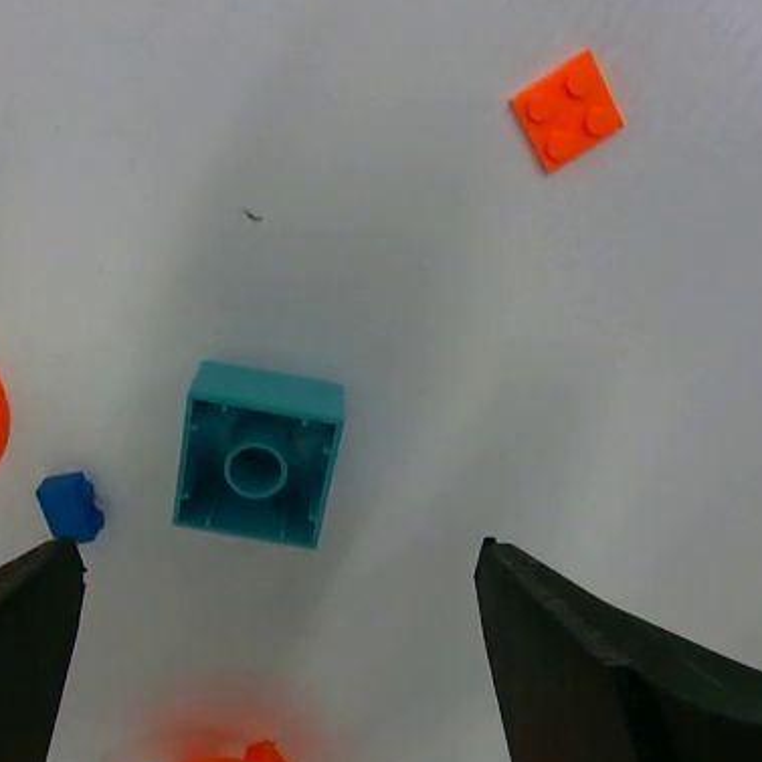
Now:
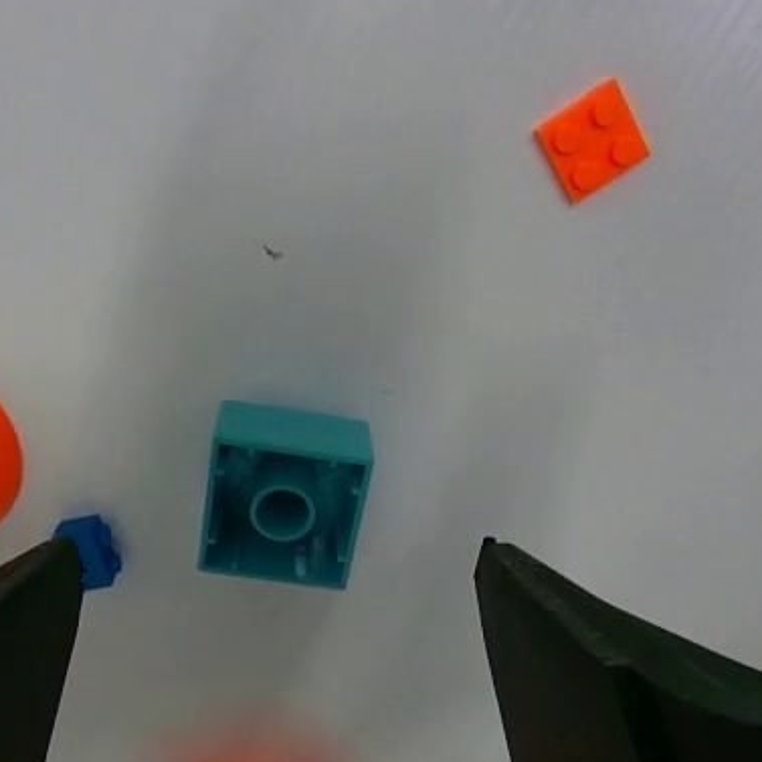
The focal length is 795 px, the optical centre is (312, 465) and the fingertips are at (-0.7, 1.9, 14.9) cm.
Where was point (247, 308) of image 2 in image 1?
[228, 271]
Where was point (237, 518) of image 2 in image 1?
[212, 474]
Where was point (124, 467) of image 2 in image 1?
[108, 427]
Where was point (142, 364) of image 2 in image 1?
[126, 325]
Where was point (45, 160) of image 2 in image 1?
[36, 124]
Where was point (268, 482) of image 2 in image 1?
[242, 439]
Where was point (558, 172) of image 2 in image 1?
[533, 141]
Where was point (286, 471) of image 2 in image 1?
[260, 431]
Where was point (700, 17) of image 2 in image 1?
out of view
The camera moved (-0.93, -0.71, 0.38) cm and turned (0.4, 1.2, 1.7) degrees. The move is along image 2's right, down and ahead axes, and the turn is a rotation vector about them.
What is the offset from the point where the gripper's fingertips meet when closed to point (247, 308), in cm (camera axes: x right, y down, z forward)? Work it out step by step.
Match in image 1: (228, 271)
Lens distortion: small
With the camera's turn undone = (228, 271) rotated by (-0.4, -1.2, -1.7) degrees = (206, 279)
Disparity in x = 206 - 247 = -41 px
Pixels from centre = 206 - 312 = -106 px
Depth = (focal length * move right - pixels from centre * move ahead) / disparity = (795 * (-0.93) - (-106) * 0.38) / (-41) = (-739.35 - (-40.28)) / (-41) = -699.07 / (-41) = 17.1 cm
Right of the camera = (x - centre x) * depth / focal length = (247 - 312) * 17.1 / 795 = -1.4 cm
Down from the camera = (y - centre y) * depth / focal length = (308 - 465) * 17.1 / 795 = -3.4 cm
Offset = (right, down, depth) - fingertips = (-1.4, -3.4, 17.1) - (-0.7, 1.9, 14.9) = (-0.7, -5.3, 2.2) cm
Would the fingertips close on that exact spot? no
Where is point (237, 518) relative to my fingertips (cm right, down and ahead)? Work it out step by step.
Match in image 1: (212, 474)
Lens distortion: small
With the camera's turn undone = (212, 474) rotated by (-0.4, -1.2, -1.7) degrees = (195, 483)
Disparity in x = 195 - 237 = -42 px
Pixels from centre = 195 - 312 = -117 px
Depth = (focal length * move right - pixels from centre * move ahead) / disparity = (795 * (-0.93) - (-117) * 0.38) / (-42) = (-739.35 - (-44.46)) / (-42) = -694.89 / (-42) = 16.5 cm
Right of the camera = (x - centre x) * depth / focal length = (237 - 312) * 16.5 / 795 = -1.6 cm
Down from the camera = (y - centre y) * depth / focal length = (518 - 465) * 16.5 / 795 = 1.1 cm
Offset = (right, down, depth) - fingertips = (-1.6, 1.1, 16.5) - (-0.7, 1.9, 14.9) = (-0.9, -0.8, 1.6) cm
Would the fingertips close on that exact spot? no
